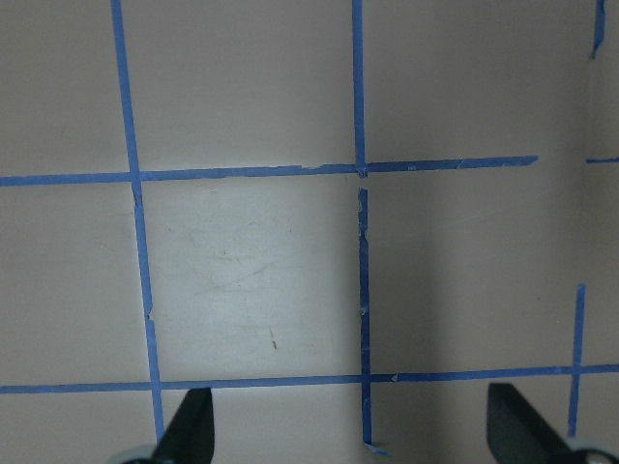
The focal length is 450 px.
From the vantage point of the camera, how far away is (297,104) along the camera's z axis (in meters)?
0.460

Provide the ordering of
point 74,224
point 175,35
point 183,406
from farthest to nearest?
1. point 74,224
2. point 175,35
3. point 183,406

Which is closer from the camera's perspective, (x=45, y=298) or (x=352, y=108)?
(x=352, y=108)

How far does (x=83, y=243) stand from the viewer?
485mm

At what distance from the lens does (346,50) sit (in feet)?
1.479

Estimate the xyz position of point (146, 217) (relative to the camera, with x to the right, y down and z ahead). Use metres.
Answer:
(-0.179, -0.015, 0.480)

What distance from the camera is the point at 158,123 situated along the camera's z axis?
0.463 m

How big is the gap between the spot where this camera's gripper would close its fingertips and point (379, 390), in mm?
383

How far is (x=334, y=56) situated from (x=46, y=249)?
37.0 centimetres

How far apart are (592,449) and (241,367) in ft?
1.401

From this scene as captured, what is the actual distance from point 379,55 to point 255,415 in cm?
42.0

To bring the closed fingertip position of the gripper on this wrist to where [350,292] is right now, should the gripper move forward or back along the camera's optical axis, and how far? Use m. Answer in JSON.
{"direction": "forward", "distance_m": 0.335}

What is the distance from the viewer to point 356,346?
507 millimetres

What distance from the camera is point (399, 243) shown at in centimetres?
48.6

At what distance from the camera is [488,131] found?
466mm

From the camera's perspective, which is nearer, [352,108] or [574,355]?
[352,108]

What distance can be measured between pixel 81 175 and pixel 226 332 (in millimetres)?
229

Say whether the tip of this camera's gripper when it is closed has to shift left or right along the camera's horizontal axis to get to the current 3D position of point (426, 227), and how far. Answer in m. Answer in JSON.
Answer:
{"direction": "right", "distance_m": 0.109}

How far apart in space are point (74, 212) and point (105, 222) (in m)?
0.034

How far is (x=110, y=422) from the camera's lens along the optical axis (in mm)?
523

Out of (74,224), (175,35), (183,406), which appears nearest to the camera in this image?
(183,406)

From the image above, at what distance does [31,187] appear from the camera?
47.4 centimetres

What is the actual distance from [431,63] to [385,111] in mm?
66

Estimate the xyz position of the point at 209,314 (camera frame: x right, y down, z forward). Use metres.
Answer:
(-0.116, 0.093, 0.500)

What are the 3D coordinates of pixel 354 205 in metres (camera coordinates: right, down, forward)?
(0.044, -0.028, 0.479)

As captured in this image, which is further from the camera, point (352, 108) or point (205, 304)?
point (205, 304)

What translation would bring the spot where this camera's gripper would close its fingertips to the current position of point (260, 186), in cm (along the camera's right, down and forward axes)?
(-6.8, -10.6, 31.4)
